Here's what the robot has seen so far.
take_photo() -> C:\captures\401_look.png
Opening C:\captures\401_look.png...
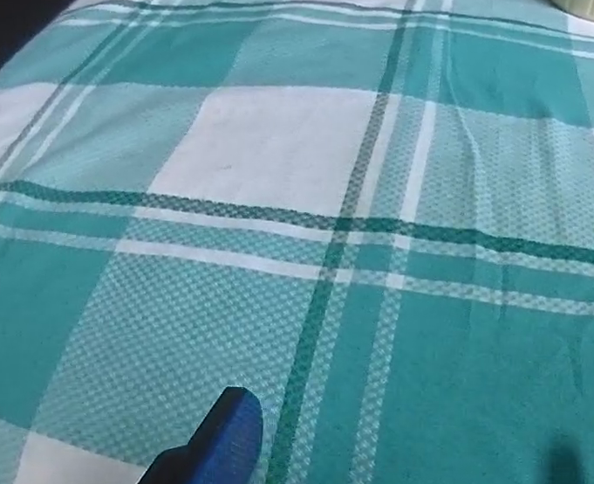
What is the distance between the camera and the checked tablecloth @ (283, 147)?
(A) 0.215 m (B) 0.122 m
(A) 0.215 m

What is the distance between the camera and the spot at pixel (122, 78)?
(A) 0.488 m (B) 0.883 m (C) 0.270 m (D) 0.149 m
(C) 0.270 m

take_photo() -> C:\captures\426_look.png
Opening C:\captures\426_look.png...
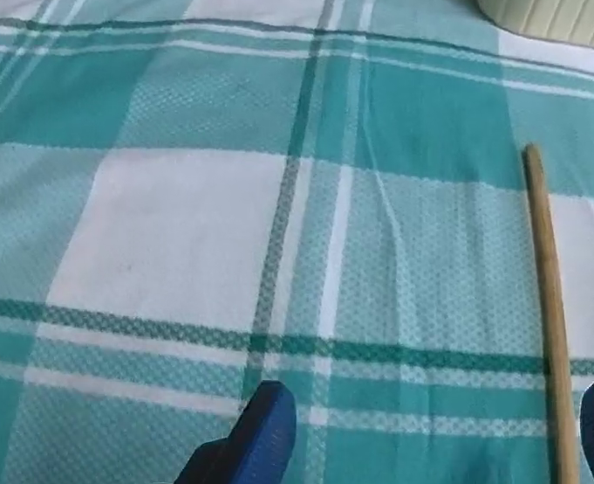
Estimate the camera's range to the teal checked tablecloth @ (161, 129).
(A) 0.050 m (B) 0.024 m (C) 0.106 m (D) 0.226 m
(D) 0.226 m

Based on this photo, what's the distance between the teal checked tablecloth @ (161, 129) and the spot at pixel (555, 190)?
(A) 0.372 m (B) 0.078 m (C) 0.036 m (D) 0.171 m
(D) 0.171 m

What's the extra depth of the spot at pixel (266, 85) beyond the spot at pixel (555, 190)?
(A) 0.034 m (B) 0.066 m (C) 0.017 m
(A) 0.034 m

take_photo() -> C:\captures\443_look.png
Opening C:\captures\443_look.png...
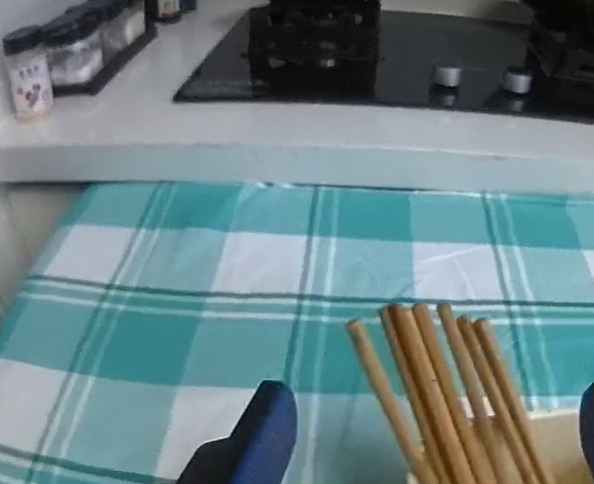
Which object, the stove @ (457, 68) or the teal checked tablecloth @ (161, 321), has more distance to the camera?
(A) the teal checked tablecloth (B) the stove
(B) the stove

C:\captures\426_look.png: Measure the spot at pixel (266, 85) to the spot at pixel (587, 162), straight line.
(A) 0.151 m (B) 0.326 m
(A) 0.151 m

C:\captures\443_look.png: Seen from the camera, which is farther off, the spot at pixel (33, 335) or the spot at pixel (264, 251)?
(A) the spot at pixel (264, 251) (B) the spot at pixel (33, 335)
(A) the spot at pixel (264, 251)

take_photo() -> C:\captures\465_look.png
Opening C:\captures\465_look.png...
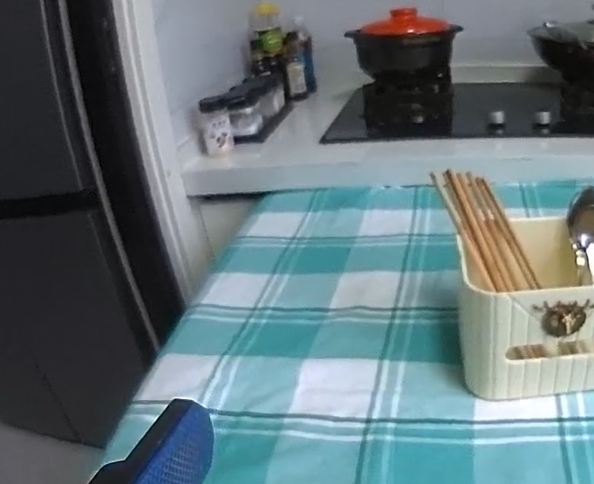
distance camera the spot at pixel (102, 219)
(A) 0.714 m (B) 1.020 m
(B) 1.020 m

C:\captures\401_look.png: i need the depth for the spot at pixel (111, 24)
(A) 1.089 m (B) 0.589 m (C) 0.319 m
(C) 0.319 m

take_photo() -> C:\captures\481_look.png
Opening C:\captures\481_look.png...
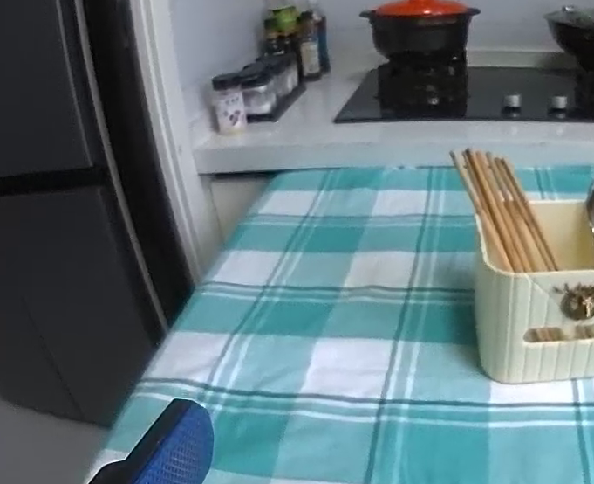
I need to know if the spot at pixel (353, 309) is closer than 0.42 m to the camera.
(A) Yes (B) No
(B) No

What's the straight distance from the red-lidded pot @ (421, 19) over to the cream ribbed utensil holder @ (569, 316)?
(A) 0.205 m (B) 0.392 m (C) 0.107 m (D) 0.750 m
(D) 0.750 m

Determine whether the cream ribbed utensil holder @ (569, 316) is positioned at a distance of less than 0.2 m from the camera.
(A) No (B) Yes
(A) No

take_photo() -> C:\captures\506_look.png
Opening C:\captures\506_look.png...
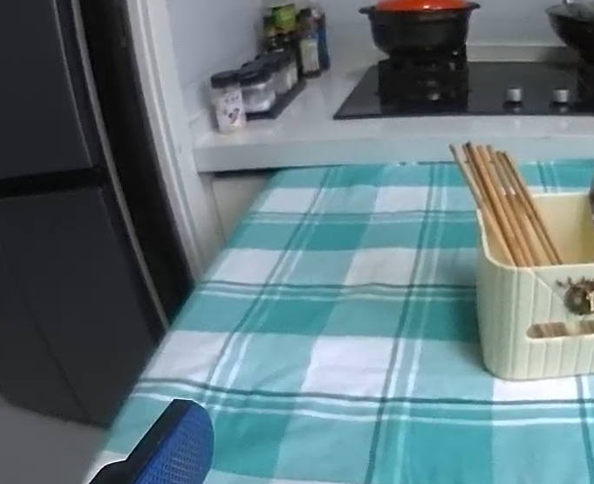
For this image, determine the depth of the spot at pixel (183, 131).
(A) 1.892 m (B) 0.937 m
(B) 0.937 m

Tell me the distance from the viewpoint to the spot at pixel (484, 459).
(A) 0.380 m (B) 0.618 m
(A) 0.380 m

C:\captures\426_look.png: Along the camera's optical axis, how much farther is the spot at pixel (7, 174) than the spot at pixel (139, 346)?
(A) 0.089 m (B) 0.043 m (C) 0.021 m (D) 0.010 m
(B) 0.043 m

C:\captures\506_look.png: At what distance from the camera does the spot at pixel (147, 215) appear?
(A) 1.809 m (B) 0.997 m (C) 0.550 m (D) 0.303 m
(B) 0.997 m

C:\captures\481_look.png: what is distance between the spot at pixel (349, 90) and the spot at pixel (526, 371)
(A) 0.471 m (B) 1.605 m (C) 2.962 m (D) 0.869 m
(D) 0.869 m

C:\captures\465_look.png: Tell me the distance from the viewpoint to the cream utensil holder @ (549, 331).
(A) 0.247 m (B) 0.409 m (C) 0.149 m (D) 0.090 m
(B) 0.409 m

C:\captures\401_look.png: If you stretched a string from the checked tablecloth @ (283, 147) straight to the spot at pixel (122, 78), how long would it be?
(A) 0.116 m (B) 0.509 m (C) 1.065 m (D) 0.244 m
(A) 0.116 m

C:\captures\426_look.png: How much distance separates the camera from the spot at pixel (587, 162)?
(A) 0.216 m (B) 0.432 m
(A) 0.216 m

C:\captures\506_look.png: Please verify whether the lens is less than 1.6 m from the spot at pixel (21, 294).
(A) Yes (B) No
(A) Yes

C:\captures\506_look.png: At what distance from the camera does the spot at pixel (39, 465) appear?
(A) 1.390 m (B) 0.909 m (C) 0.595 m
(A) 1.390 m

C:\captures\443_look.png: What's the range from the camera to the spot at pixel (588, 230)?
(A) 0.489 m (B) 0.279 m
(A) 0.489 m

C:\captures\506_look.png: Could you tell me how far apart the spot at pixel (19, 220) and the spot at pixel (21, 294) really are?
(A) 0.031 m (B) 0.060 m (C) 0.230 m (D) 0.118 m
(C) 0.230 m

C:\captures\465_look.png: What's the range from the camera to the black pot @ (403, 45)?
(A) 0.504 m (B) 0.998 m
(B) 0.998 m

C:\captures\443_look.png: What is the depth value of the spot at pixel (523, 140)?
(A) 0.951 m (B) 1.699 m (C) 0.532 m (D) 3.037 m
(C) 0.532 m

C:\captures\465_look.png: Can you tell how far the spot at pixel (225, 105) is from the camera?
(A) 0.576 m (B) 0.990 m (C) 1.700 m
(B) 0.990 m

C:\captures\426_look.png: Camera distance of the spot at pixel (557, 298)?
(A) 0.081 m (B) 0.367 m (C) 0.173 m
(C) 0.173 m

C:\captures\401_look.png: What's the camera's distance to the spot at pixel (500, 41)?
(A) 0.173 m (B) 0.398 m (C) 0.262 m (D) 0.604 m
(C) 0.262 m

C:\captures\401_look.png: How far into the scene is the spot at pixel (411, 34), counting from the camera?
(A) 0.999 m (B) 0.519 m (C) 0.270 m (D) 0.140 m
(C) 0.270 m

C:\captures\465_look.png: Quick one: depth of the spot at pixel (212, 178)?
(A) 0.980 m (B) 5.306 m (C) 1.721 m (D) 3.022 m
(A) 0.980 m

